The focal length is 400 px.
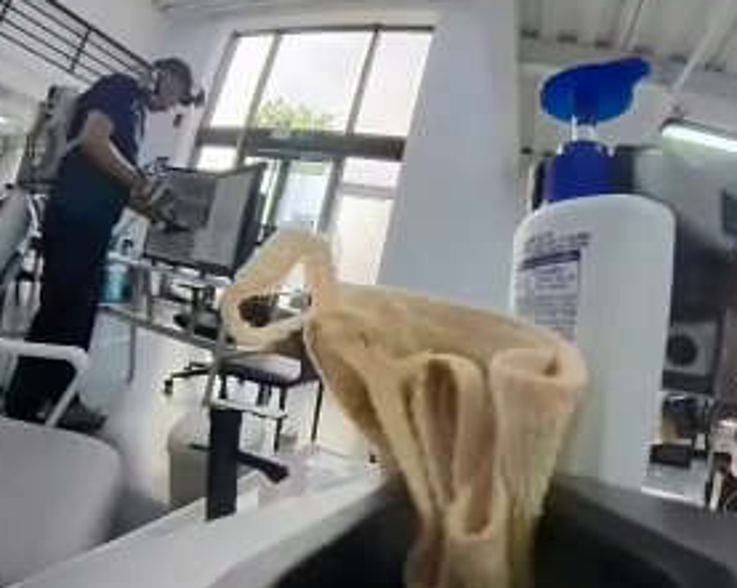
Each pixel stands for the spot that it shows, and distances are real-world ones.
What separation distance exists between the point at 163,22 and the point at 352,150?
142.96 inches

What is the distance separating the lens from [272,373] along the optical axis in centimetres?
159.1

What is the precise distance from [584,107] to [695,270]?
8.9 centimetres

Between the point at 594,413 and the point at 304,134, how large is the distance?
5368 mm

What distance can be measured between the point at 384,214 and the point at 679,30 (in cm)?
346.2

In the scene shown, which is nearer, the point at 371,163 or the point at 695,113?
the point at 695,113

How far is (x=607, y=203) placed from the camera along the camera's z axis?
0.319ft

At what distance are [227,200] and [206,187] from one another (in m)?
0.195

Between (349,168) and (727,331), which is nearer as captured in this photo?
(727,331)

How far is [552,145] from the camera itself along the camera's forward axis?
340.3 centimetres

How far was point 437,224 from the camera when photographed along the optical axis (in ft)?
13.188

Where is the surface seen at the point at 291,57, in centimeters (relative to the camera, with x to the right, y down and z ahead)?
(-114.1, -317.6, 506.8)

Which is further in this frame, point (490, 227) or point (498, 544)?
point (490, 227)

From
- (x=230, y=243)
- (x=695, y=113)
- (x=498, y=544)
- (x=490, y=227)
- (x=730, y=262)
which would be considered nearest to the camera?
(x=498, y=544)

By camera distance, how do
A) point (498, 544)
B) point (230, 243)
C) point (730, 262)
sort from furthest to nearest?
point (230, 243), point (730, 262), point (498, 544)

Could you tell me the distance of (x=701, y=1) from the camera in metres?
1.271

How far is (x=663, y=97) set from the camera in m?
1.884

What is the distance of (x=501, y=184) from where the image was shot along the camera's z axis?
3.788 metres

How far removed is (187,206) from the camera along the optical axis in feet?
5.870

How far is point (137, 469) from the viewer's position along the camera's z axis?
59.00 inches

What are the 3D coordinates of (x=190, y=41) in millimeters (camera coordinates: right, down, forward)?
(-2677, -3543, 5169)

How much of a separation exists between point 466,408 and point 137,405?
7.972 ft

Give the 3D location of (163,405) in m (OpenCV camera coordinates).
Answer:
(-1.151, 0.614, 2.179)
